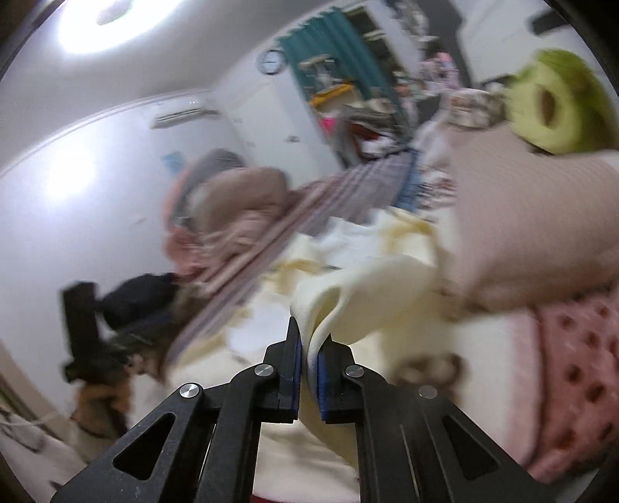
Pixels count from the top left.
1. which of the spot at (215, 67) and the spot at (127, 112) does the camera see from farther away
The spot at (215, 67)
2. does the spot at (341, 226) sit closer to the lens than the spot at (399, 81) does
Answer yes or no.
Yes
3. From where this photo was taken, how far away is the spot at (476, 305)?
Approx. 21 cm
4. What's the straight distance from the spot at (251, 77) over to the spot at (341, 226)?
Approx. 359 cm
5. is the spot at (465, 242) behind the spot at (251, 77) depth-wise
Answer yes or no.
No
